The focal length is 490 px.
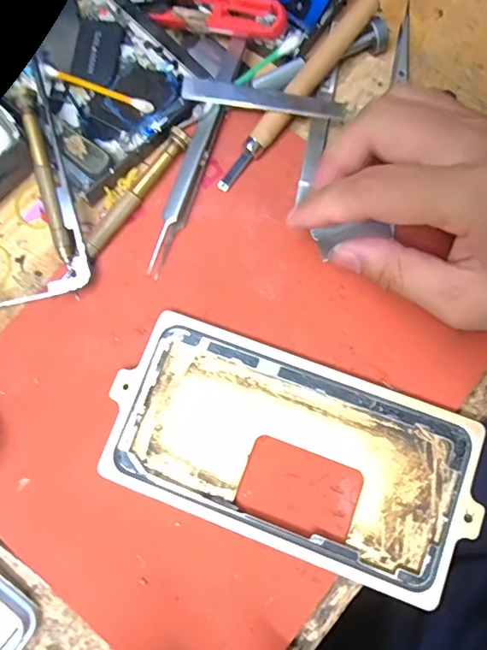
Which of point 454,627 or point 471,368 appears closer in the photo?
point 471,368

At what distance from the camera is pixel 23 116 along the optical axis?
9.86 inches

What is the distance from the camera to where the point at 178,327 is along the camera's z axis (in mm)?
241

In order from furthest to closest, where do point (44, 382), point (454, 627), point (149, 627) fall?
point (454, 627)
point (44, 382)
point (149, 627)

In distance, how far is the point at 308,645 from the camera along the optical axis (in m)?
0.223

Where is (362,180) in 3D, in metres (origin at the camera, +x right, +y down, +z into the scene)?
(0.048, -0.058, 0.195)

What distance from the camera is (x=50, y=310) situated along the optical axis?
0.833ft

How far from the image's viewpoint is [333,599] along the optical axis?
8.90 inches

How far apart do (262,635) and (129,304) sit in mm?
169

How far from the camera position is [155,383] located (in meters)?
0.239

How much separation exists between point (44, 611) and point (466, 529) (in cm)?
19.9

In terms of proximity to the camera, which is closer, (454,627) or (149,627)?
(149,627)

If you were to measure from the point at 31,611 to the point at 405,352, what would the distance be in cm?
21.5

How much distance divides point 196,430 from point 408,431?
4.01 inches

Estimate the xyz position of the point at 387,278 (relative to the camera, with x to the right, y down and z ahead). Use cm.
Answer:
(6.7, -2.2, 22.4)

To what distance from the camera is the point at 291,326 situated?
246 millimetres

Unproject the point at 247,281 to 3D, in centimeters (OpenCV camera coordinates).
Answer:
(0.2, -2.2, 25.1)

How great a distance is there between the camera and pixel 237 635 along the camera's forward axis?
0.721 feet

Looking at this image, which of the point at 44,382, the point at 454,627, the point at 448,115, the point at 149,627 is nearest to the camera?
the point at 448,115

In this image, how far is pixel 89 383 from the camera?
245 mm

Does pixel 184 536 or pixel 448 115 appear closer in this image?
pixel 448 115

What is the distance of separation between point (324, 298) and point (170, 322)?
0.258ft

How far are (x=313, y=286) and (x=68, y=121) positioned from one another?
16.7cm
